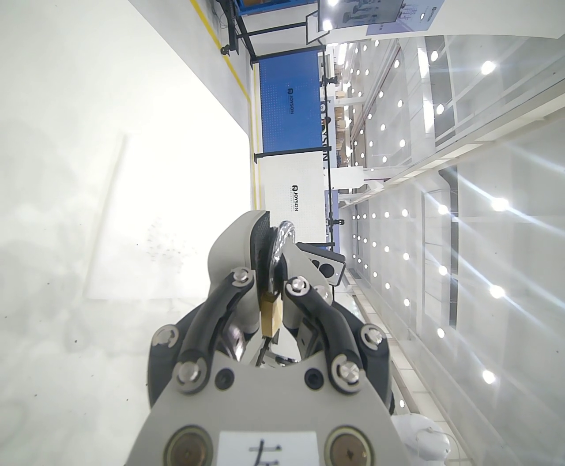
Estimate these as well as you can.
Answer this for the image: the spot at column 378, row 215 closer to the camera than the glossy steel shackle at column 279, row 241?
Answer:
No.
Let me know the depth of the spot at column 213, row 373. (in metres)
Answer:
About 0.062 m.
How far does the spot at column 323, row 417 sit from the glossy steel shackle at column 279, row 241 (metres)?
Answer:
About 0.078 m.
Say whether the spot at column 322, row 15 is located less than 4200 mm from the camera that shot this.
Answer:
Yes.
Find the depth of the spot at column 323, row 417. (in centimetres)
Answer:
About 5.3 cm.
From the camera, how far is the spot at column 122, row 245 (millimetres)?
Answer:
About 252 mm.
